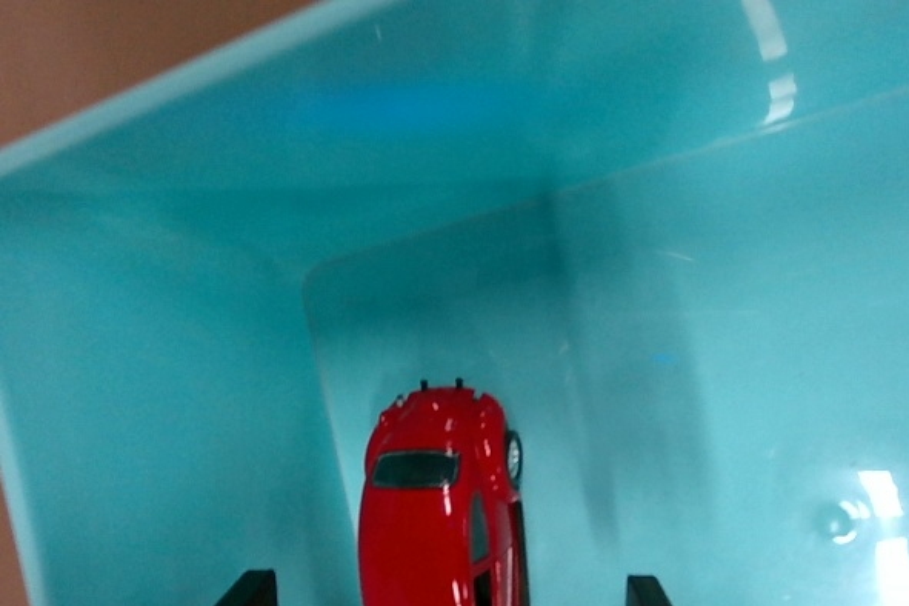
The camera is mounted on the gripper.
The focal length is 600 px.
Question: Up or down, and how much, to bring the fingers in line with the toy @ (442, 549) in the wrist camera picture?
Answer: 12 millimeters up

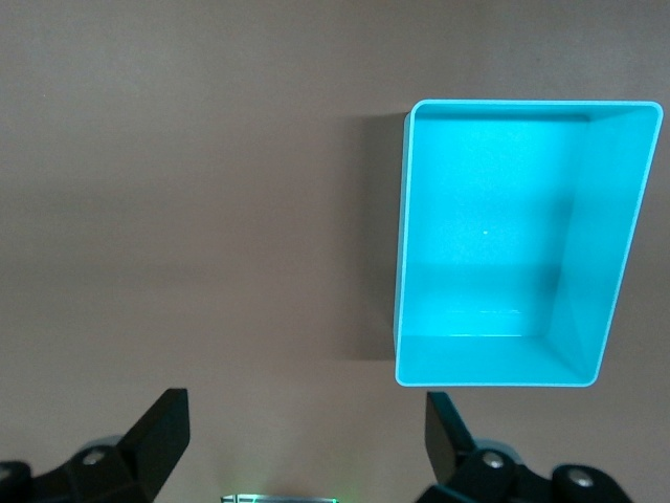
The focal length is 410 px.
Question: Up or down, and how much, to bring the fingers in line with the blue box @ (521, 194) in the wrist camera picture?
Answer: 93 millimeters up

